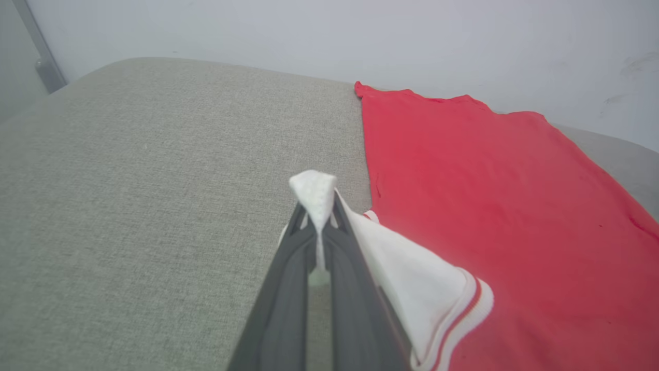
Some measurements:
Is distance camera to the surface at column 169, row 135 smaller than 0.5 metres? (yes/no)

Yes.

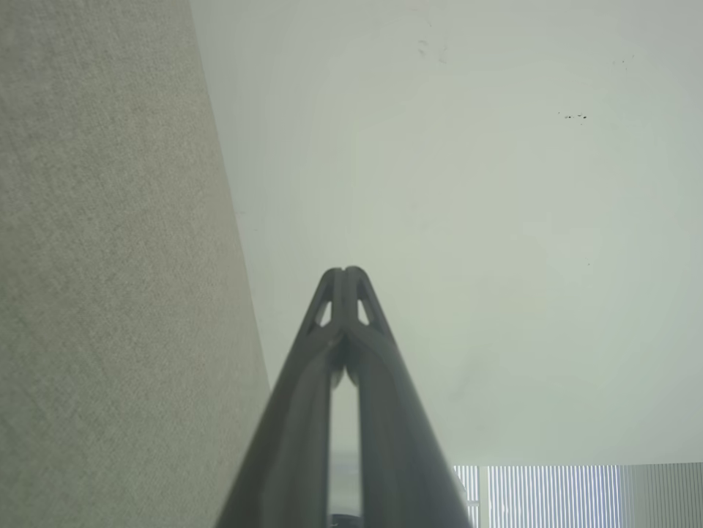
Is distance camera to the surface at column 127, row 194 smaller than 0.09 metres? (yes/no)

No.

